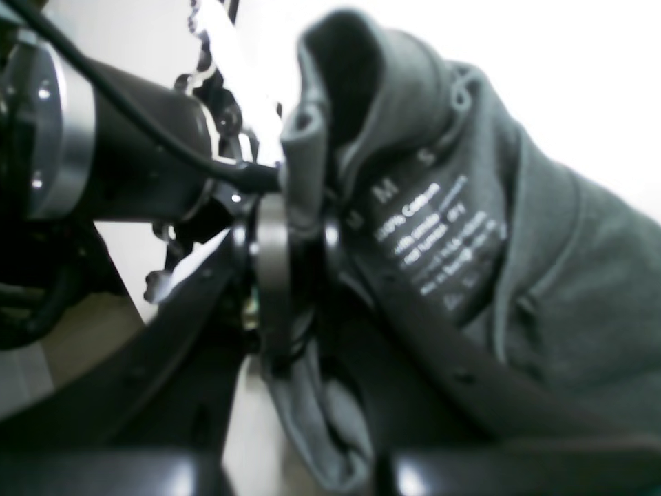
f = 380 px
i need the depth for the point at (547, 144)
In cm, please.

20.7

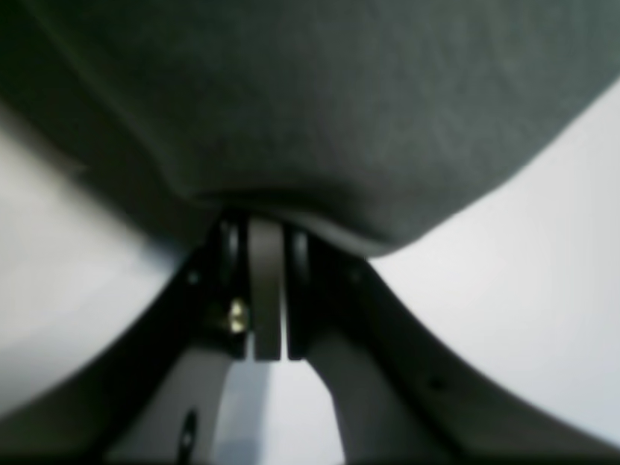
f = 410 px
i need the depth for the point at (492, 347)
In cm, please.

19.9

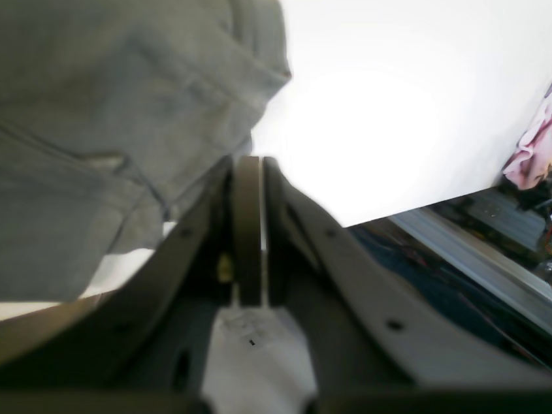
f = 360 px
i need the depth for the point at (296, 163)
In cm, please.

31.3

